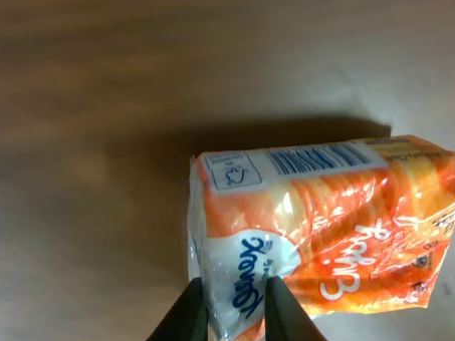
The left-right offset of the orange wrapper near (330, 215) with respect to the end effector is one inch to the right.
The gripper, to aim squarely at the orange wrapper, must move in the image up.
